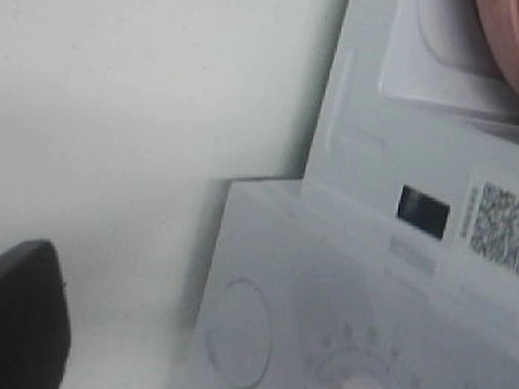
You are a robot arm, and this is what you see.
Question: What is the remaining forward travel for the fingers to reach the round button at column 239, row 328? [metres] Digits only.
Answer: 0.101

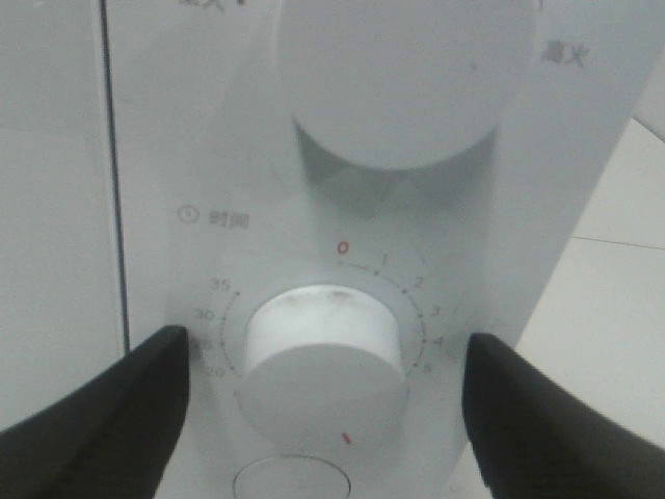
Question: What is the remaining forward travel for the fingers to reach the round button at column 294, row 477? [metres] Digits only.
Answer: 0.014

